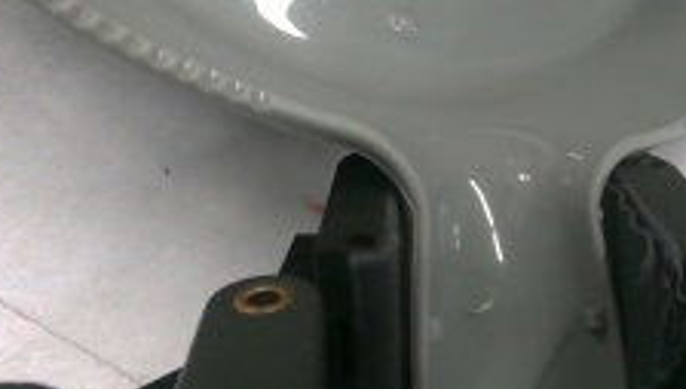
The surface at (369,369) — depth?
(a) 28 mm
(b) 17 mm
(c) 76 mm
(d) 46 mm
(c)
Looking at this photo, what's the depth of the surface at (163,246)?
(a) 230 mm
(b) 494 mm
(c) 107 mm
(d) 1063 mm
(c)
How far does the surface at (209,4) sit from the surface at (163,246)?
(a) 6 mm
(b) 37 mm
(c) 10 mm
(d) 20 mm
(b)
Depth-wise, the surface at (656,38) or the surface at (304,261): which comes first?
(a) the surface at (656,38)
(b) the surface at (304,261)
(b)
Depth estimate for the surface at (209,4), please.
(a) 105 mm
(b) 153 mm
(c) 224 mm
(a)
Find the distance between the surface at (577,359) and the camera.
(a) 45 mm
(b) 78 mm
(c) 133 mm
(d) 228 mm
(b)
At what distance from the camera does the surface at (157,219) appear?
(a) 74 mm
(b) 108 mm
(b)
